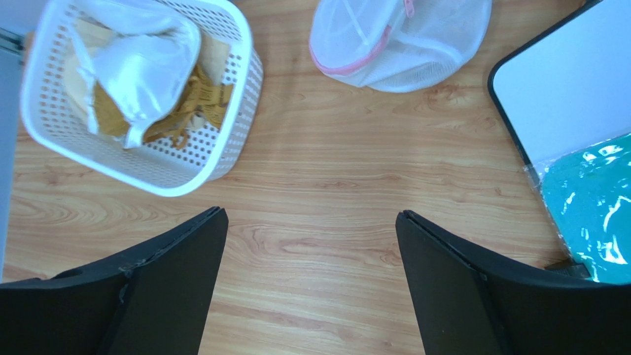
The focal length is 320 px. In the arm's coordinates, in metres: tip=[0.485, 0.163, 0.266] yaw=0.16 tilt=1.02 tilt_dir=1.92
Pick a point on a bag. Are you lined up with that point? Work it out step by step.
Bag: pixel (391, 46)
Going straight down, the gripper lands at: (373, 211)
Error right in the picture ≈ 0.030 m
Error up in the picture ≈ 0.168 m
Picture right, in the arm's axes = (cos(yaw), sin(yaw)) = (cos(0.16), sin(0.16)) = (0.987, 0.159)
Picture up, in the arm's axes = (-sin(yaw), cos(yaw)) = (-0.159, 0.987)
Move = error right × picture right + error up × picture up = 0.030 × (0.987, 0.159) + 0.168 × (-0.159, 0.987) = (0.003, 0.171) m
Target = tip + move = (0.485, 0.163) + (0.003, 0.171) = (0.488, 0.334) m
Length of the move = √(0.003² + 0.171²) = 0.171 m
Lined up (within 0.02 m)? 0.171 ≥ 0.02, so no
